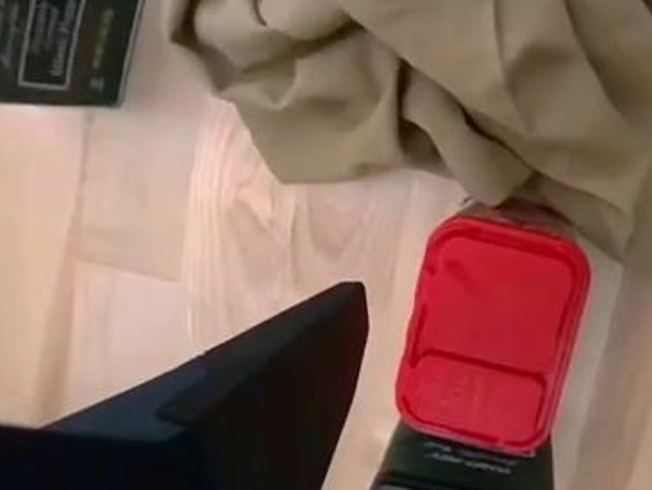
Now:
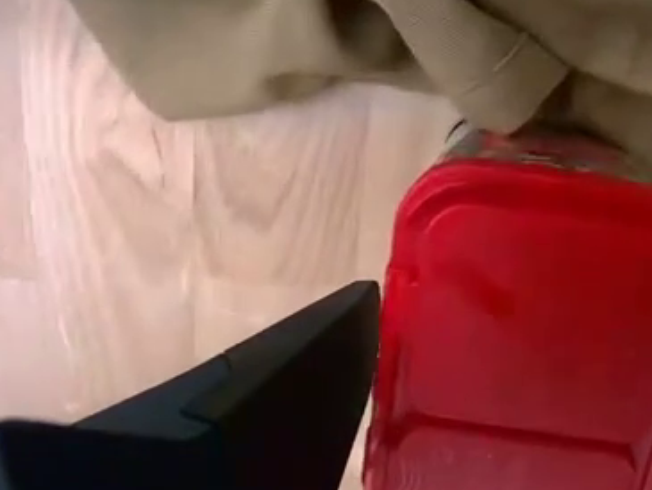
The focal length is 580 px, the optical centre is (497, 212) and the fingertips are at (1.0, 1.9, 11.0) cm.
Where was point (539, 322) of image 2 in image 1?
[496, 302]
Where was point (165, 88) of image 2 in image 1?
[292, 165]
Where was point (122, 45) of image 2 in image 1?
[268, 138]
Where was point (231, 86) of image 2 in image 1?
[334, 168]
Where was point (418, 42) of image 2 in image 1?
[445, 151]
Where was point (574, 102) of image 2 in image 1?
[539, 190]
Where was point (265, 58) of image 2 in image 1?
[358, 154]
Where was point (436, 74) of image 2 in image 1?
[454, 169]
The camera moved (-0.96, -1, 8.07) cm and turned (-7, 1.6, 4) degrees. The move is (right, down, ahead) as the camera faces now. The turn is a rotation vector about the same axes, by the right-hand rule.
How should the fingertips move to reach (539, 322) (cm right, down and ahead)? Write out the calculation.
In image 1: (496, 302)
Lens distortion: small
Without the rotation = (496, 302) rotated by (7, -1.6, -4) degrees = (484, 231)
Shift in y = 231 − 322 = -91 px
Pixels from centre = 231 − 212 = 19 px
Depth = (focal length × move down − pixels from centre × move ahead) / shift = (580 × (-1) − 19 × 8.07) / (-91) = (-580 − 153.33) / (-91) = -733.33 / (-91) = 8.1 cm
Right of the camera = (x − centre x) × depth / focal length = (539 − 497) × 8.1 / 580 = 0.6 cm
Down from the camera = (y − centre y) × depth / focal length = (322 − 212) × 8.1 / 580 = 1.5 cm
From the fingertips = (right, down, depth) − fingertips = (0.6, 1.5, 8.1) − (1.0, 1.9, 11.0) = (-0.4, -0.4, -2.9) cm
Between the fingers? maybe
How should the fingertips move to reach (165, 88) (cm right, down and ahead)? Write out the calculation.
In image 1: (292, 165)
Lens distortion: small
Without the rotation = (292, 165) rotated by (7, -1.6, -4) degrees = (265, 107)
Shift in x = 265 − 165 = 100 px
Pixels from centre = 265 − 497 = -232 px
Depth = (focal length × move right − pixels from centre × move ahead) / shift = (580 × (-0.96) − (-232) × 8.07) / 100 = (-556.8 − (-1872.24)) / 100 = 1315.44 / 100 = 13.2 cm
Right of the camera = (x − centre x) × depth / focal length = (165 − 497) × 13.2 / 580 = -7.6 cm
Down from the camera = (y − centre y) × depth / focal length = (88 − 212) × 13.2 / 580 = -2.8 cm
From the fingertips = (right, down, depth) − fingertips = (-7.6, -2.8, 13.2) − (1.0, 1.9, 11.0) = (-8.6, -4.7, 2.2) cm
Between the fingers? no
